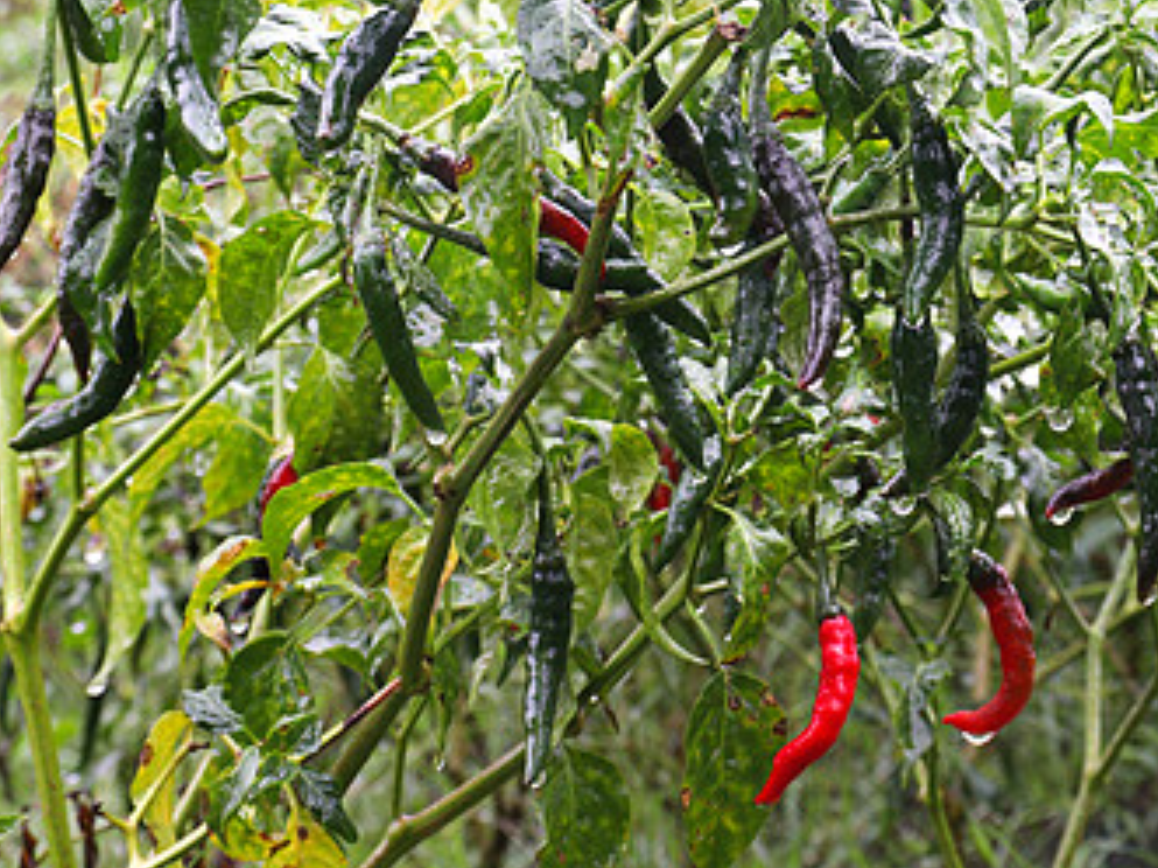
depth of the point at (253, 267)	91.8 cm
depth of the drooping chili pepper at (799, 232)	84.5 cm
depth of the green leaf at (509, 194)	79.2 cm
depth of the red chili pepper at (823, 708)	98.1 cm
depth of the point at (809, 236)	84.3 cm
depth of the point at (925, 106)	81.8 cm
